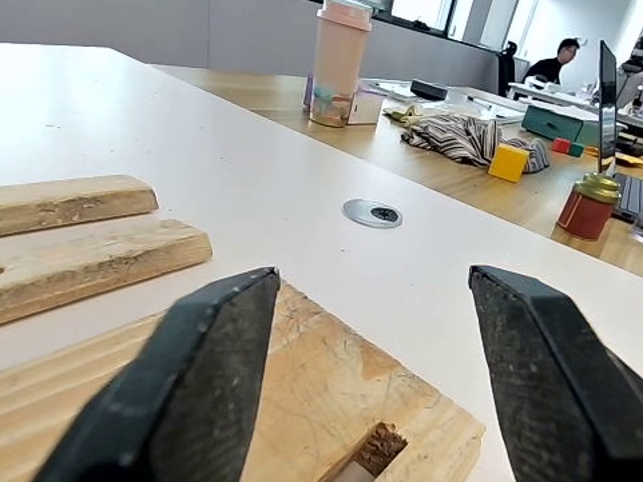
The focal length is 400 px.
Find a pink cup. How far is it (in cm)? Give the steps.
Position in the image: (342, 22)
Opposite edges: (315, 61), (359, 65)
Size in the image = √((359 − 315)² + (65 − 61)²) = 44 px
Real size ≈ 7.2 cm
Distance from the camera = focal length × real size / size in the image = 400 × 7.2 / 44 = 65.5 cm
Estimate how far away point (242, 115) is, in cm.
59.6
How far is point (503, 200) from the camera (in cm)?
55.8
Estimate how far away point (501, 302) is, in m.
0.083
